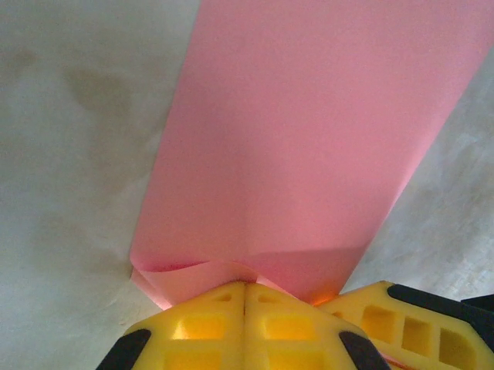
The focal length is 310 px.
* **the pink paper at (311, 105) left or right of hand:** right
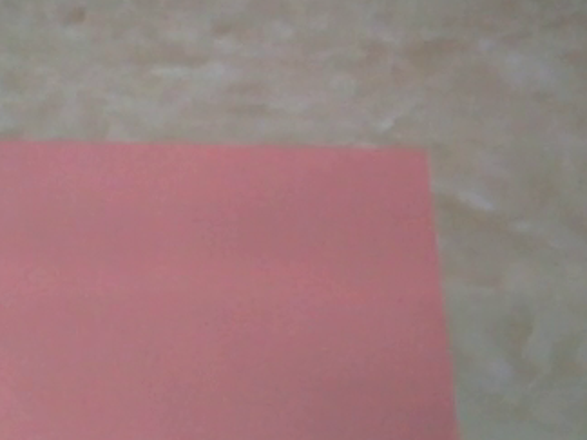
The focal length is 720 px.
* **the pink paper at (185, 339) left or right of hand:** left
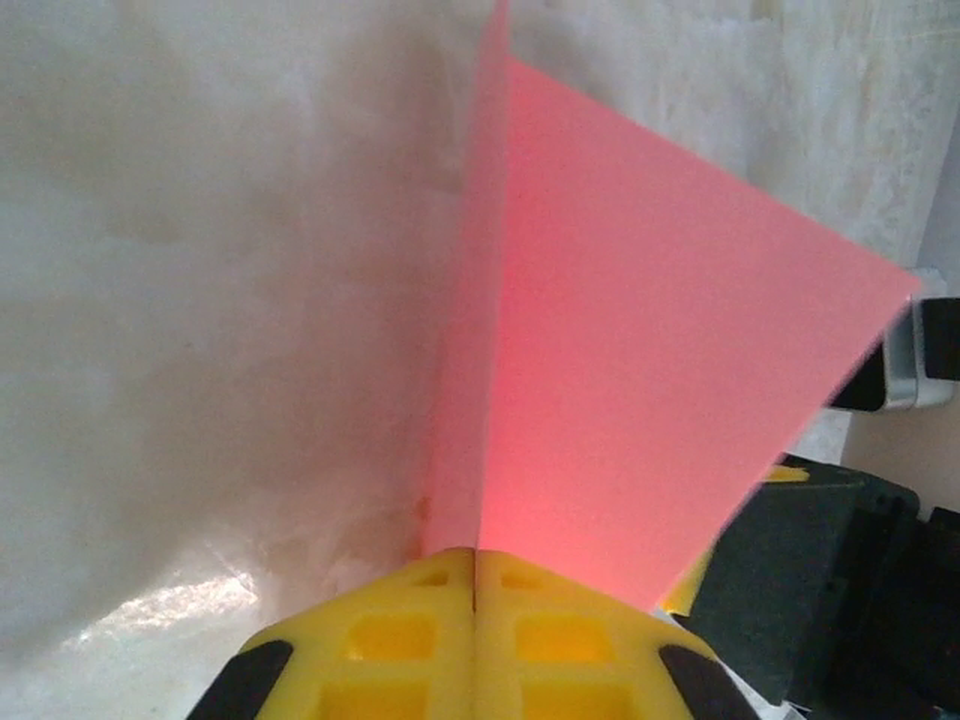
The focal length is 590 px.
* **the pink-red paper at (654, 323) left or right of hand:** right
